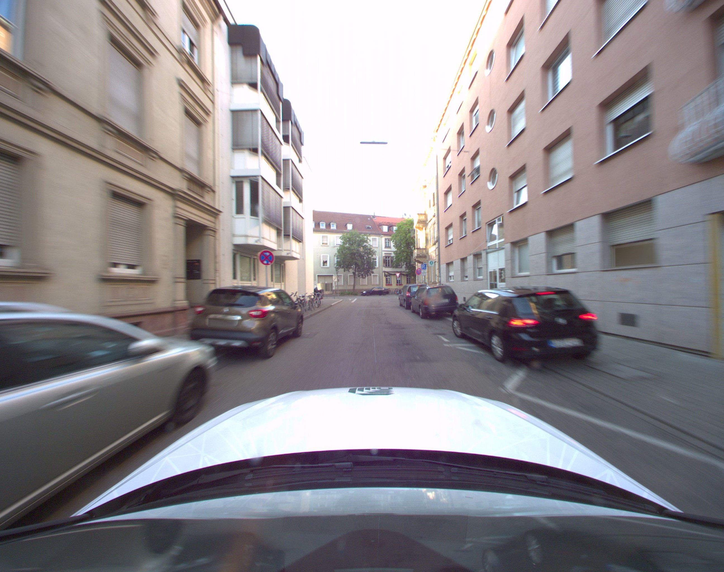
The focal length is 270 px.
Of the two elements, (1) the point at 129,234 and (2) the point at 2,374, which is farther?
(1) the point at 129,234

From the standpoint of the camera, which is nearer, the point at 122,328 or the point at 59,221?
the point at 122,328

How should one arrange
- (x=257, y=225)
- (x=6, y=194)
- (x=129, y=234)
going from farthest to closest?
(x=257, y=225) → (x=129, y=234) → (x=6, y=194)

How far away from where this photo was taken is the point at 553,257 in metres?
9.04

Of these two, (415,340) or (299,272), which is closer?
(415,340)

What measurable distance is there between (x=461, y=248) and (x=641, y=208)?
11342mm

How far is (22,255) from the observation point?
189 inches

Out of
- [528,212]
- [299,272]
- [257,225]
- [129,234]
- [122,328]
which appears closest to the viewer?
[122,328]

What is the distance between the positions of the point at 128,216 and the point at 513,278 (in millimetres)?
12864

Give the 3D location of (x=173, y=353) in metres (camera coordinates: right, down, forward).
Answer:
(-2.11, 0.74, 2.95)

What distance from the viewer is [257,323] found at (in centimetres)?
574

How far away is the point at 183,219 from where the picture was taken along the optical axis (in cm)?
854

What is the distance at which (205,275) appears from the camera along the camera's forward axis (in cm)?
992

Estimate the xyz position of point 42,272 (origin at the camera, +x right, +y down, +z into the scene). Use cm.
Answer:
(-579, -21, 483)

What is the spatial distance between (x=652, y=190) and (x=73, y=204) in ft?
38.6

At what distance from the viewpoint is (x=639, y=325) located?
592 centimetres

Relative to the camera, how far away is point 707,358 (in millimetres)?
4634

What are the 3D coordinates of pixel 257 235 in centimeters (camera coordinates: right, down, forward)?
(-488, -214, 1212)

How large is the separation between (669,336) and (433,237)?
2108cm

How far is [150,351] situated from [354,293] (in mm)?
44429

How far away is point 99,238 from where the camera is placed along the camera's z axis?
5981mm

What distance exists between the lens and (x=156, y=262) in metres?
7.54

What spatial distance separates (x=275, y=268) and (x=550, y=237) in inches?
575
